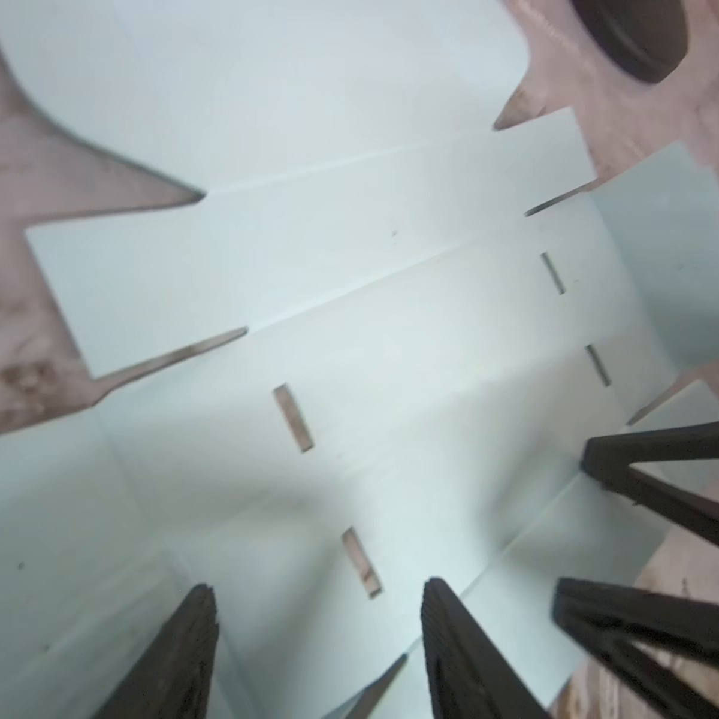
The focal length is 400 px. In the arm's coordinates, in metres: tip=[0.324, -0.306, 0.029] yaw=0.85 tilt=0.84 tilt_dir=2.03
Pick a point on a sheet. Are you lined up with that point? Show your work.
Sheet: pixel (369, 273)
Going straight down, the gripper lands at: (286, 596)
Gap right in the image ≈ 0.027 m
Gap up in the image ≈ 0.096 m
Image right, in the arm's axes = (cos(yaw), sin(yaw)) = (cos(0.85), sin(0.85)) = (0.660, 0.751)
Image up, in the arm's axes = (-sin(yaw), cos(yaw)) = (-0.751, 0.660)
Move = gap right × image right + gap up × image up = 0.027 × (0.660, 0.751) + 0.096 × (-0.751, 0.660) = (-0.054, 0.084) m
Target = tip + move = (0.324, -0.306) + (-0.054, 0.084) = (0.270, -0.222) m
Length of the move = √((-0.054)² + 0.084²) = 0.100 m
Lined up (within 0.02 m)? 0.100 ≥ 0.02, so no
